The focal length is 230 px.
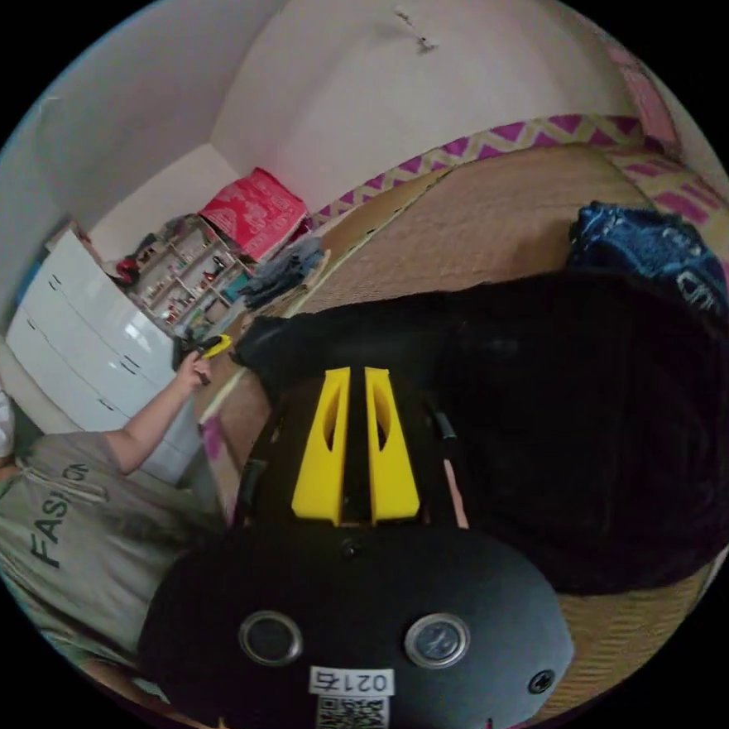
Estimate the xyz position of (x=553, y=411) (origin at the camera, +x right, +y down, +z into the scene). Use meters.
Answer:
(0.179, 0.043, 0.179)

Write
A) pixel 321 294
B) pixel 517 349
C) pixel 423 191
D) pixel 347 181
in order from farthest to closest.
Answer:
pixel 347 181 → pixel 423 191 → pixel 321 294 → pixel 517 349

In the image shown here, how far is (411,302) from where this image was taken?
0.423 metres

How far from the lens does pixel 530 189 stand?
54.9 cm

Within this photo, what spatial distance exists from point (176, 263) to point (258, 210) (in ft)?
4.259

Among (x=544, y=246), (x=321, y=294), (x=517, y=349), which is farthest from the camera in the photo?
(x=321, y=294)

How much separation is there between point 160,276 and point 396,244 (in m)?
3.267

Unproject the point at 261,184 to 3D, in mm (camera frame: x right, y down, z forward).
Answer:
(-1339, -2365, 2397)

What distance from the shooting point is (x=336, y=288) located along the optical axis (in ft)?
2.487

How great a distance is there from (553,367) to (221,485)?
2.160 ft

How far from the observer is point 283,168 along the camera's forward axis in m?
2.251

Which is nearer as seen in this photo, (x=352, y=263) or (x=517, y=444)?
(x=517, y=444)

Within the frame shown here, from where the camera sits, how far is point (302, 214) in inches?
106.35

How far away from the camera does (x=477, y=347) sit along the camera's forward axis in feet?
0.919

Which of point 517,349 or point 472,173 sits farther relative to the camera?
point 472,173

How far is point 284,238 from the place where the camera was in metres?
2.682

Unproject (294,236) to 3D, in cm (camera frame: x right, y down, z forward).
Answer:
(-93.5, -174.5, 285.9)

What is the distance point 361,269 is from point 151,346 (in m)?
2.543

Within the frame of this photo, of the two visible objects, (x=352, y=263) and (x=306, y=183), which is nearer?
(x=352, y=263)

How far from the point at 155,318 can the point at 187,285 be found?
620mm

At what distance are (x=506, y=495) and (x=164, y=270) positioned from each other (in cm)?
374.4

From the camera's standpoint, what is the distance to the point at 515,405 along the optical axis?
0.209 meters

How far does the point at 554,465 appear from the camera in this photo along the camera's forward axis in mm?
153
